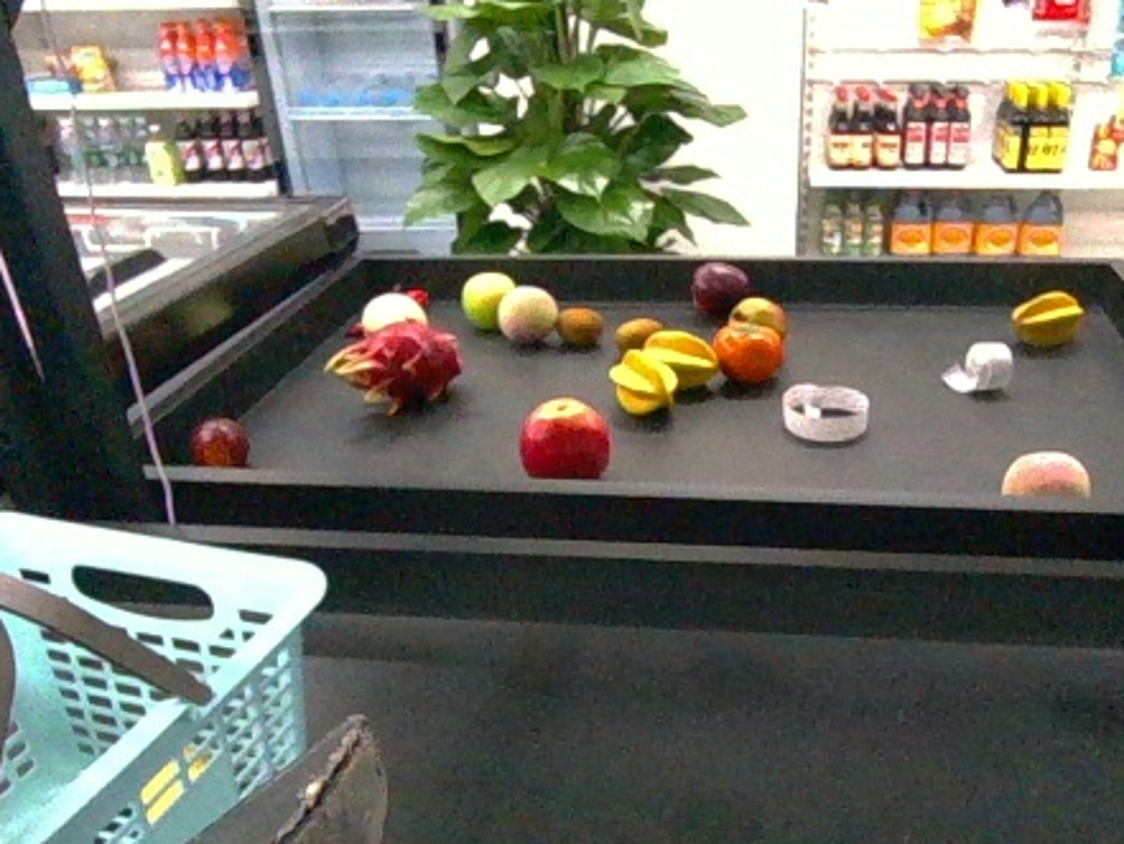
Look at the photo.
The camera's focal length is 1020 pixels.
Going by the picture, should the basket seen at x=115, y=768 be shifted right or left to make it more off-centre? Left
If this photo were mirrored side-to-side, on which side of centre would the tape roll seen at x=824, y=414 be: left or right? Left
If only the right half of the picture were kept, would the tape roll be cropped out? No
